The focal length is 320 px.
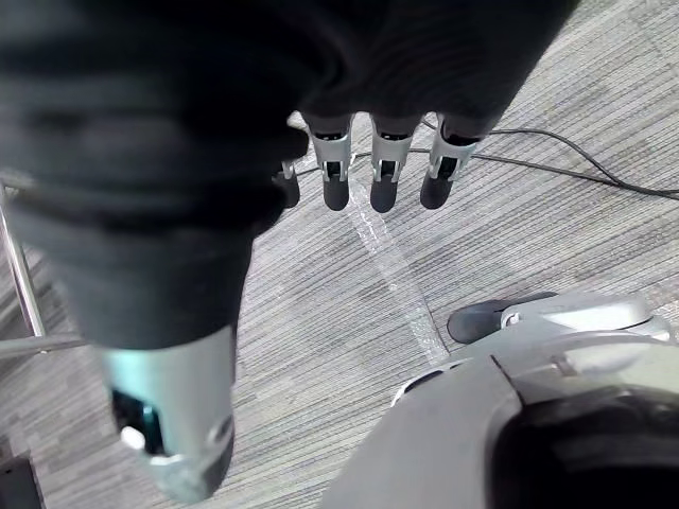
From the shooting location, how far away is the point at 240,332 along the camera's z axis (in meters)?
0.757

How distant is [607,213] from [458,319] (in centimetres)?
28.7

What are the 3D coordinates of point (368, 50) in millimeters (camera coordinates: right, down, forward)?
(8, -42, 62)

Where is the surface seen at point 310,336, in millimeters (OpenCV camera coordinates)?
(-43, 151, 693)

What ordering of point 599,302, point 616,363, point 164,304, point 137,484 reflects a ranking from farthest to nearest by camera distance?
point 137,484 > point 599,302 > point 616,363 > point 164,304

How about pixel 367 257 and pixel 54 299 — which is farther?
pixel 54 299

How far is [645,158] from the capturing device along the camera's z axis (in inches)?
19.47

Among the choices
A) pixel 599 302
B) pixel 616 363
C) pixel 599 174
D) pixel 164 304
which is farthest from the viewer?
pixel 599 174

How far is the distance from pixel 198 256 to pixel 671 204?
698 millimetres

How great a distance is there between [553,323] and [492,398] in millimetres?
143

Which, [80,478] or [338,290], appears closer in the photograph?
[338,290]

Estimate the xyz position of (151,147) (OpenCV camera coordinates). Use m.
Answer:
(-0.025, -0.017, 0.046)

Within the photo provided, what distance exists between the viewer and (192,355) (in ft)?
0.210

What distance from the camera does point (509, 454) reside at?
8.5 centimetres

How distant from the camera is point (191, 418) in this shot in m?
0.068

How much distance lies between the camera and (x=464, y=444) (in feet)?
0.276

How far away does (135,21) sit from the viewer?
3.9cm

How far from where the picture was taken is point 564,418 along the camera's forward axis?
0.290 ft

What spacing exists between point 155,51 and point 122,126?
0.011 metres

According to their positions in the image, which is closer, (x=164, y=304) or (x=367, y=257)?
(x=164, y=304)

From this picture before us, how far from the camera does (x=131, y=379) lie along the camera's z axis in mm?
62

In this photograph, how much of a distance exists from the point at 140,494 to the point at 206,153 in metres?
1.143

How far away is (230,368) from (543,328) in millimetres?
197
